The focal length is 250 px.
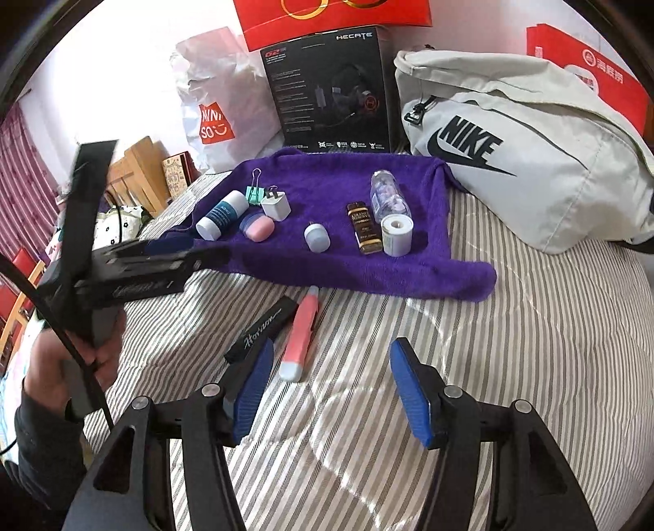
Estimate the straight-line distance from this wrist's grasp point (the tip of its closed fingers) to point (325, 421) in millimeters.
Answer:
70

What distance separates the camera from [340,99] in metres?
0.338

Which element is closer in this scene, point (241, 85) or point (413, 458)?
point (413, 458)

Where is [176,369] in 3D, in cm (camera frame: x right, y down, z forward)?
(-15.1, 8.9, 19.8)

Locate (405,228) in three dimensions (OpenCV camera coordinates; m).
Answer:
(0.066, -0.045, 0.216)

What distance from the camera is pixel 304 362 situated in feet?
0.604

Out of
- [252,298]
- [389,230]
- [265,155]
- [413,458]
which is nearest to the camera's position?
[413,458]

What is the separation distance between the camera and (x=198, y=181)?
49.9cm

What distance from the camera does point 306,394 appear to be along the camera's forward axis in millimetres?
172

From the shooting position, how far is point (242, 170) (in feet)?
1.281

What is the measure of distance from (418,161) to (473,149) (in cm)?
8.4

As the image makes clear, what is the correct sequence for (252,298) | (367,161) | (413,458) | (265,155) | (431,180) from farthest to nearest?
(265,155) → (367,161) → (431,180) → (252,298) → (413,458)

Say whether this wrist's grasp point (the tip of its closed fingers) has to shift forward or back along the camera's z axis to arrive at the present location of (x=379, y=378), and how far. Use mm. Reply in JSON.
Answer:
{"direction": "forward", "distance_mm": 42}

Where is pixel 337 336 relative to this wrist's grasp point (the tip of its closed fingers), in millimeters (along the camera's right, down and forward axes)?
(4, 11, 70)

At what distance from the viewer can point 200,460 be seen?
44 millimetres

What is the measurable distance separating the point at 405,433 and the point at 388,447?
0.57 inches

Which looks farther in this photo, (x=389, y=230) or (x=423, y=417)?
(x=389, y=230)

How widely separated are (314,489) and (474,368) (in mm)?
144

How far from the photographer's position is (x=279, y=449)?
0.477ft

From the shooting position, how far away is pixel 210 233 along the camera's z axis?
28.7cm

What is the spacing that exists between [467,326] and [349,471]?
142mm

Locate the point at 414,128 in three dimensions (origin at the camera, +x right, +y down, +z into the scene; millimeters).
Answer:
(125, -226, 318)

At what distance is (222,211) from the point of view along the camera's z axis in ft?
0.978

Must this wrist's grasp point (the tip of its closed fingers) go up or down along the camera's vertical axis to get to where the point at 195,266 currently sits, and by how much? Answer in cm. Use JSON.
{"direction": "up", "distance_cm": 4.5}

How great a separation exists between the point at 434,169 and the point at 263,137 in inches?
13.21

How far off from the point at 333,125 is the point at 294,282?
31.3cm

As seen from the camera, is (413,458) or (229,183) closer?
(413,458)
